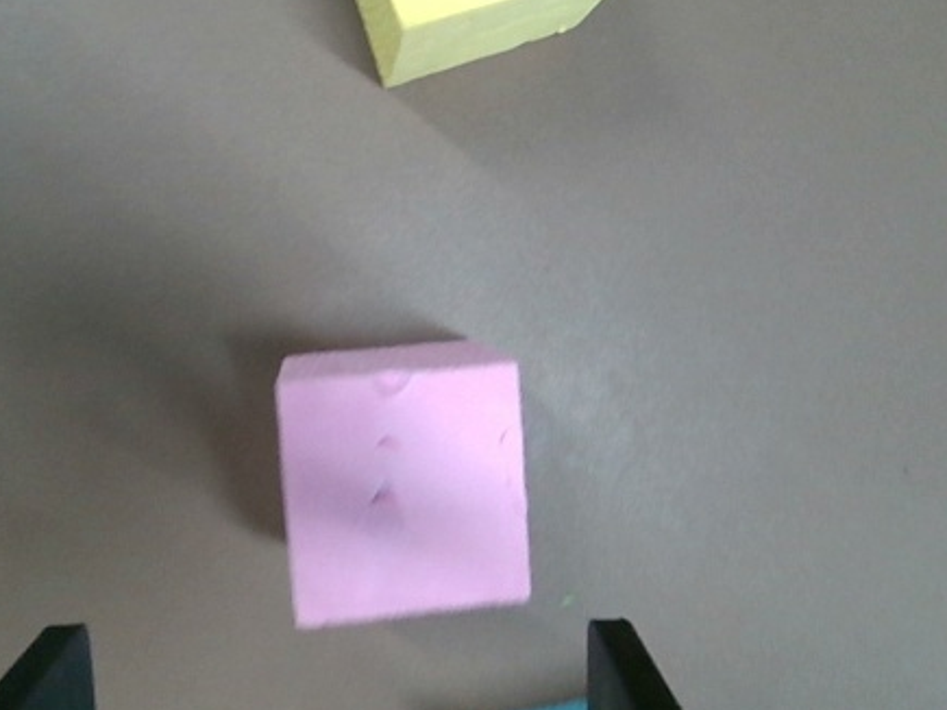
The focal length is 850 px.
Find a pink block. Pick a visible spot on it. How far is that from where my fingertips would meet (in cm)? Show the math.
Where the fingertips would meet: pixel (341, 632), depth ≈ 16.4 cm
Pink block: pixel (403, 484), depth ≈ 21.2 cm
Forward = object depth − fingertip depth = 21.2 − 16.4 = 4.8 cm
Right of the fingertips ≈ 1.3 cm
Down from the fingertips ≈ -2.0 cm
Total distance = √(forward² + right² + down²) = √(4.8² + 1.3² + (-2.0)²) = 5.4 cm
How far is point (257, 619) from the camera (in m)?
0.265
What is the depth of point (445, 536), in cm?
21.4
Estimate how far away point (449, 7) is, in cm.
20.7
